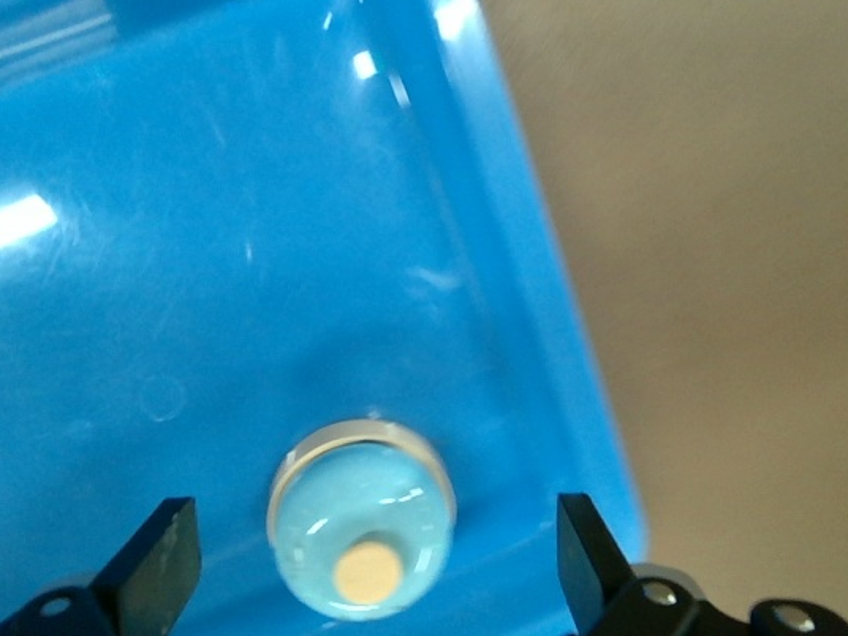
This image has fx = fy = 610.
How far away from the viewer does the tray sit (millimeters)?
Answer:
195mm
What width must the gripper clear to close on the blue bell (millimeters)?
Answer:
63mm
